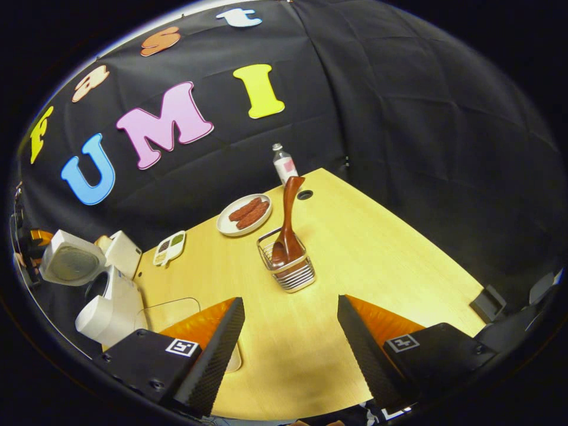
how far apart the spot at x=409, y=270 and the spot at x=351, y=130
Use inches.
That's roughly 30 in.
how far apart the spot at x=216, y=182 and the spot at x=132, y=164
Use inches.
That's roughly 16 in.
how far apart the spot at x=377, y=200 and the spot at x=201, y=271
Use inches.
That's roughly 34 in.
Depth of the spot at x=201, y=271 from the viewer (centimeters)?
I'd say 47 cm.
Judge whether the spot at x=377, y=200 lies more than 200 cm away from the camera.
no
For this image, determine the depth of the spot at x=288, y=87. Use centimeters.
66 cm or so.
